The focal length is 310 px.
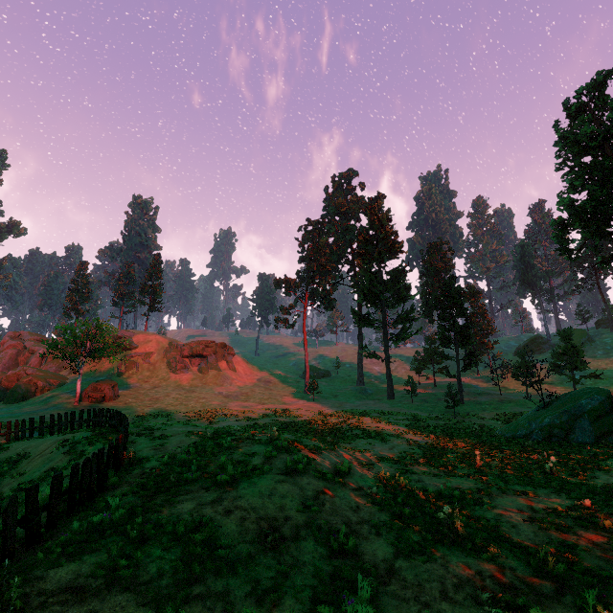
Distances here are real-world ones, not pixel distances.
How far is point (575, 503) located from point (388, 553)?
698 cm

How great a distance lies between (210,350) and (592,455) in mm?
51895

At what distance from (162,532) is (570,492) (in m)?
13.1

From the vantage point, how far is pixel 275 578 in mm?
5809

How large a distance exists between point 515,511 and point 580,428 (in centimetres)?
1354

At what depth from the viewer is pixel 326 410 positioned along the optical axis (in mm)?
36812

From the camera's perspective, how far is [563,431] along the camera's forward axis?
18.7m

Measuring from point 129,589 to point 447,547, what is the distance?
6.89 meters

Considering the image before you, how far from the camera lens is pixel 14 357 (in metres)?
52.8

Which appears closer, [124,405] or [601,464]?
[601,464]

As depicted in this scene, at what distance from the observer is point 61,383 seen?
147 feet

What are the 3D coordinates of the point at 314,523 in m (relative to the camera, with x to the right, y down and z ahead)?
(0.21, 5.51, 7.79)

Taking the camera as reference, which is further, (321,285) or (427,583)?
(321,285)

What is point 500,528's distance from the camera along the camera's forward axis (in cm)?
841

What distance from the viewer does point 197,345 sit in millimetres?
55812

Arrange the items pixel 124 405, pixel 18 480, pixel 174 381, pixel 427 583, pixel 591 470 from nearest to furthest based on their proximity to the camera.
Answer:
1. pixel 427 583
2. pixel 591 470
3. pixel 18 480
4. pixel 124 405
5. pixel 174 381

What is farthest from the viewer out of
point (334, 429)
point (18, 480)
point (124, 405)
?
point (124, 405)

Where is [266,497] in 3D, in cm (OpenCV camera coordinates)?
(-106, 508, 815)

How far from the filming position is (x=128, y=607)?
485 centimetres

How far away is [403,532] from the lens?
8156 mm

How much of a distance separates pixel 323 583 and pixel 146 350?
2160 inches

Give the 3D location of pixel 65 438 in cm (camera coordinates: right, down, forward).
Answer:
(-1269, 694, 1614)

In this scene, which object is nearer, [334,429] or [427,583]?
[427,583]
